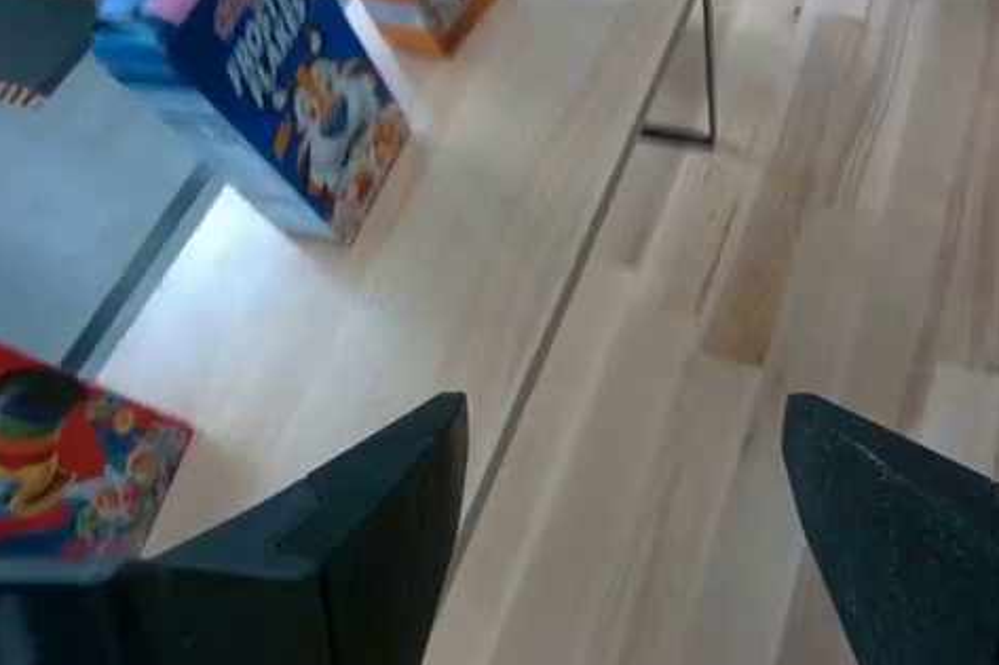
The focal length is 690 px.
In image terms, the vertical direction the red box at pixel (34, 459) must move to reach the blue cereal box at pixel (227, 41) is up.
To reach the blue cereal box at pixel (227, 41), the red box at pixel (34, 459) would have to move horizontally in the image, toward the right.
